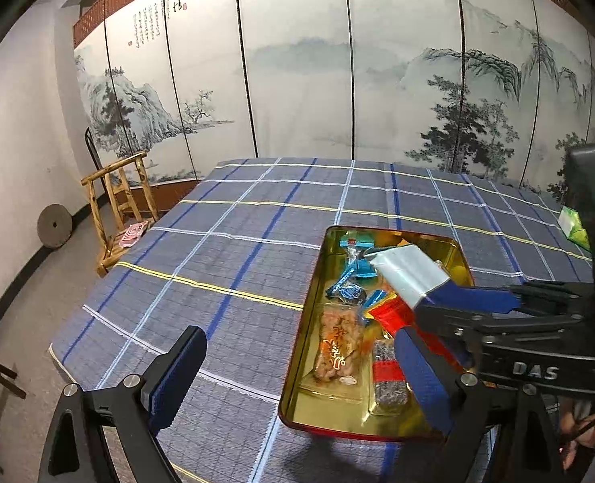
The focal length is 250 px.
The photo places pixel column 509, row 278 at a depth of 268 mm.
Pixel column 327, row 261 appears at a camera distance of 306 mm.
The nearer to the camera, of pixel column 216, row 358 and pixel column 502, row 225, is pixel column 216, row 358.
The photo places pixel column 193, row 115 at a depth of 1205 mm.
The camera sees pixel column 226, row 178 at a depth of 615 mm.
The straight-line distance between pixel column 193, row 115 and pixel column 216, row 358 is 1395 mm.
